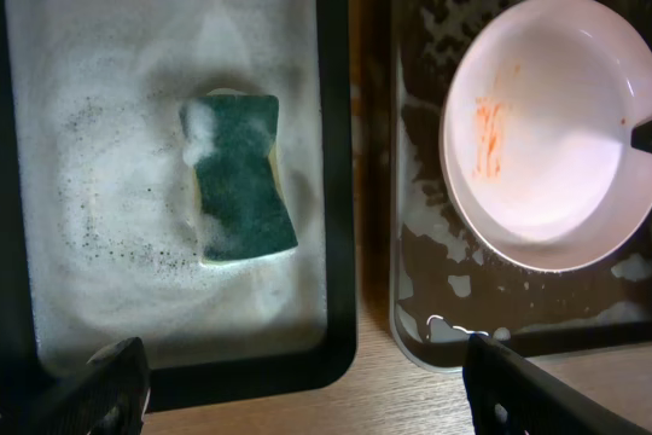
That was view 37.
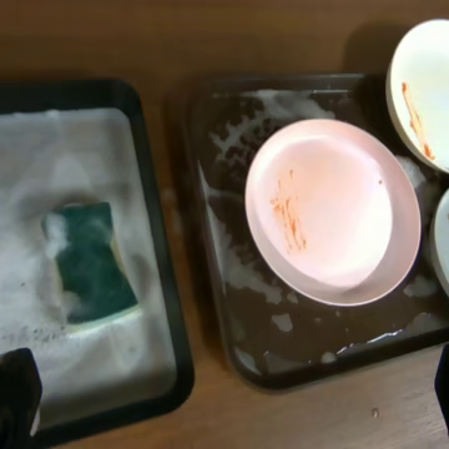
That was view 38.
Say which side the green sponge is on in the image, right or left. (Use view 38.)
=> left
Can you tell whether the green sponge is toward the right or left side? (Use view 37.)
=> left
